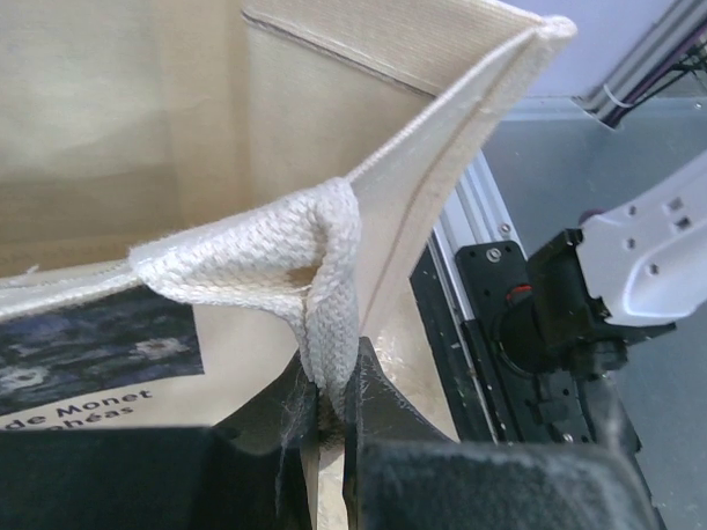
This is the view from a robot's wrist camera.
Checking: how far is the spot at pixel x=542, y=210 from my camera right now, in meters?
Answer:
The camera is 0.479 meters from the spot at pixel x=542, y=210.
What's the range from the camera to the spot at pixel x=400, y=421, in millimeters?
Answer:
Estimated at 81 millimeters.
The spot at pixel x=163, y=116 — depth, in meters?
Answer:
Its depth is about 0.223 meters.
